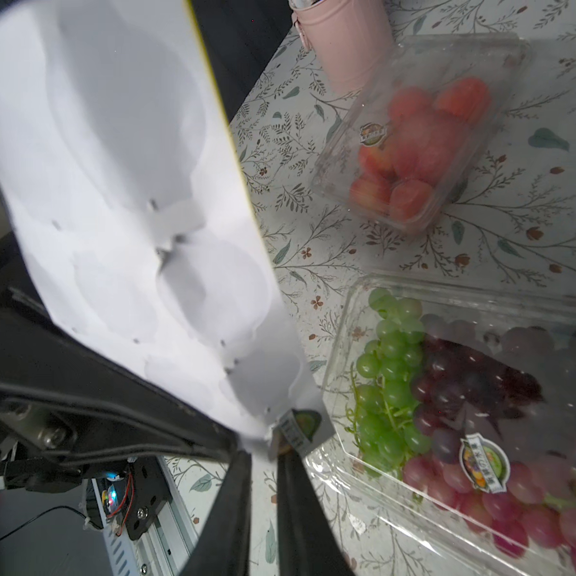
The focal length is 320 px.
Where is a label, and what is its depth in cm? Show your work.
Pixel: (484, 461)
Edges: (467, 476), (503, 451)
Size in the image = sqrt((503 - 467)**2 + (476 - 451)**2) = 44 px
Actual size ~ 2.1 cm
Depth = focal length * actual size / size in the image = 320 * 2.1 / 44 = 15.3 cm
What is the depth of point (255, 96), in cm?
57.5
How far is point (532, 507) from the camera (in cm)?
18.3
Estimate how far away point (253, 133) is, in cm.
54.0
